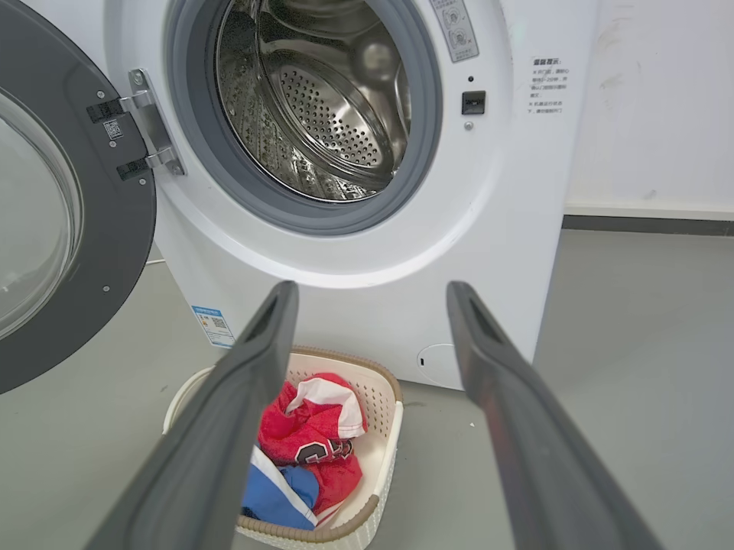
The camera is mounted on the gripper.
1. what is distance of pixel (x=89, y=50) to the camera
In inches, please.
around 17.5 in
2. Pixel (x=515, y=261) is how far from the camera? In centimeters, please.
around 44.9 cm
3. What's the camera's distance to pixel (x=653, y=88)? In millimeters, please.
around 779 mm
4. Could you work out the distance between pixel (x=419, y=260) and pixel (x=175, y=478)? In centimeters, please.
around 45.5 cm
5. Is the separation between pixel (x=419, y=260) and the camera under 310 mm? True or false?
false
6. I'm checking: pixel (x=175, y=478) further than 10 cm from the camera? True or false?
false
